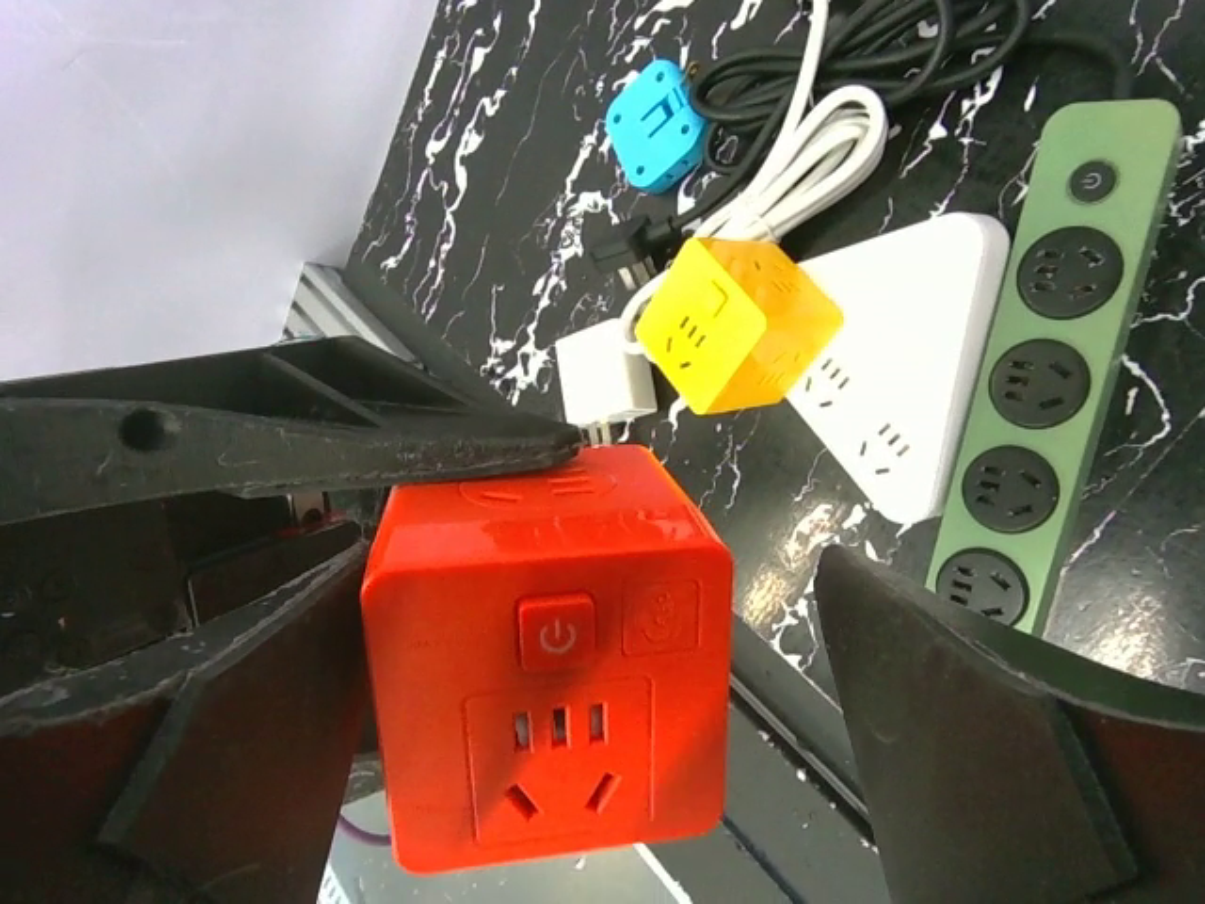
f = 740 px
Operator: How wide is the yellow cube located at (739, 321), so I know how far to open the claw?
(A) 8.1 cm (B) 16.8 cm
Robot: A
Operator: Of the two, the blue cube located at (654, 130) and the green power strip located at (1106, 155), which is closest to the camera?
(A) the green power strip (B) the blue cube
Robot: A
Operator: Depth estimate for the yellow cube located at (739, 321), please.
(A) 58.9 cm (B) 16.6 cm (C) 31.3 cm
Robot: C
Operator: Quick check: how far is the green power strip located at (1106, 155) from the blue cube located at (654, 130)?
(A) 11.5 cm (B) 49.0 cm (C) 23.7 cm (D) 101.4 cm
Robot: C
